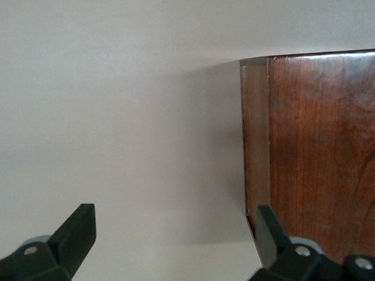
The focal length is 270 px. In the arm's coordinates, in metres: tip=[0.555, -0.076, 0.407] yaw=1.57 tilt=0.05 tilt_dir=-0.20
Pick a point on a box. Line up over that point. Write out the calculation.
Box: pixel (339, 155)
Going straight down, the gripper lands at: (190, 117)
Gap right in the picture ~ 0.205 m
Gap up in the picture ~ -0.024 m
Picture right, in the arm's axes = (cos(yaw), sin(yaw)) = (cos(1.57), sin(1.57)) = (0.001, 1.000)
Picture up, in the arm's axes = (-sin(yaw), cos(yaw)) = (-1.000, 0.001)
Move = gap right * picture right + gap up * picture up = 0.205 * (0.001, 1.000) + (-0.024) * (-1.000, 0.001) = (0.024, 0.205) m
Target = tip + move = (0.555, -0.076) + (0.024, 0.205) = (0.579, 0.129) m
Length of the move = sqrt(0.024**2 + 0.205**2) = 0.206 m
Lined up already (within 0.02 m)? 0.206 >= 0.02, so no
